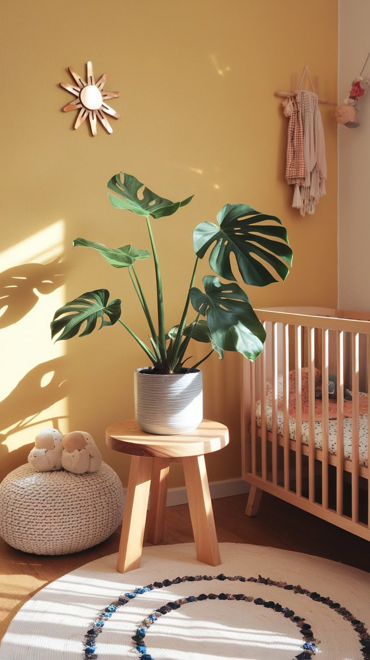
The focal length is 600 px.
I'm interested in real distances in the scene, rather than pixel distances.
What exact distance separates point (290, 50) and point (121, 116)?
89 cm

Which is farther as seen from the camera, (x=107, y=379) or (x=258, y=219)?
(x=107, y=379)

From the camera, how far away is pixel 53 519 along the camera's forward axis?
2002 mm

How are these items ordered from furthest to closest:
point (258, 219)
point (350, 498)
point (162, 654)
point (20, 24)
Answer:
point (350, 498)
point (20, 24)
point (258, 219)
point (162, 654)

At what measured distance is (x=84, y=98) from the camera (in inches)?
89.1

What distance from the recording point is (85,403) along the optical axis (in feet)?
7.86

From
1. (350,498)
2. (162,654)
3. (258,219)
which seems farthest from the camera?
(350,498)

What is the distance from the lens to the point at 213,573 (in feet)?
6.23

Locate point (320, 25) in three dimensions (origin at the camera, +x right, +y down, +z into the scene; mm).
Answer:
(625, -1399, 2758)

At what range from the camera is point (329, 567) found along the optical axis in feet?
6.40

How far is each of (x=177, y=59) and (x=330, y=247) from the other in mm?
1100

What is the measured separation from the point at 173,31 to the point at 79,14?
0.39 m

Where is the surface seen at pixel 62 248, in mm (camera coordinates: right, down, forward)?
(-474, -314, 2320)

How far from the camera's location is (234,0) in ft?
8.36

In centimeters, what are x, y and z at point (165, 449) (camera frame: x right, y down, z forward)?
(-6, 36, 180)

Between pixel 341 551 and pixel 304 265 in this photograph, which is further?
pixel 304 265

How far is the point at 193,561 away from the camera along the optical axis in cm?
200

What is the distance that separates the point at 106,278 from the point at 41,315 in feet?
0.98

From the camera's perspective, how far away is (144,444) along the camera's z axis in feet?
5.96

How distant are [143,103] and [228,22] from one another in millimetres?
552

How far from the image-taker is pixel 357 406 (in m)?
1.84

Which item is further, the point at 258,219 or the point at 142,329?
the point at 142,329

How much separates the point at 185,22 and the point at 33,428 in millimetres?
1747
